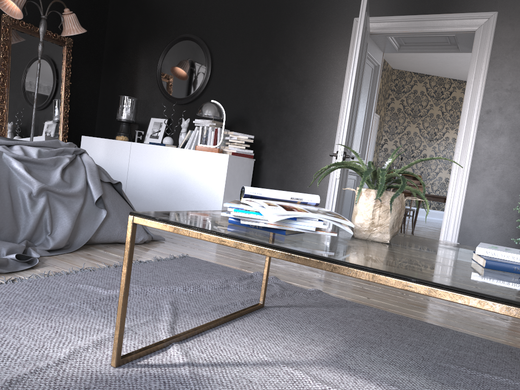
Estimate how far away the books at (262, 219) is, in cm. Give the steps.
Edge pixels: (228, 210), (324, 226)
True size ≈ 34.8 cm
Size in the image = √((324 - 228)² + (226 - 210)²) = 97 px
Focal length ≈ 450 px
Distance from the camera = focal length × true size / size in the image = 450 × 34.8 / 97 = 161.4 cm
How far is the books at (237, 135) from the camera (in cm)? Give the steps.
Edge pixels: (224, 133), (254, 138)
True size ≈ 35.6 cm
Size in the image = √((254 - 224)² + (138 - 133)²) = 30 px
Distance from the camera = focal length × true size / size in the image = 450 × 35.6 / 30 = 534.0 cm
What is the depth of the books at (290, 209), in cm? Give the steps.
Edge pixels: (240, 201), (342, 216)
True size ≈ 36.2 cm
Size in the image = √((342 - 240)² + (216 - 201)²) = 103 px
Distance from the camera = focal length × true size / size in the image = 450 × 36.2 / 103 = 158.2 cm
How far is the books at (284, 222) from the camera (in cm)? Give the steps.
Edge pixels: (230, 214), (326, 227)
True size ≈ 34.4 cm
Size in the image = √((326 - 230)² + (227 - 214)²) = 97 px
Distance from the camera = focal length × true size / size in the image = 450 × 34.4 / 97 = 159.6 cm
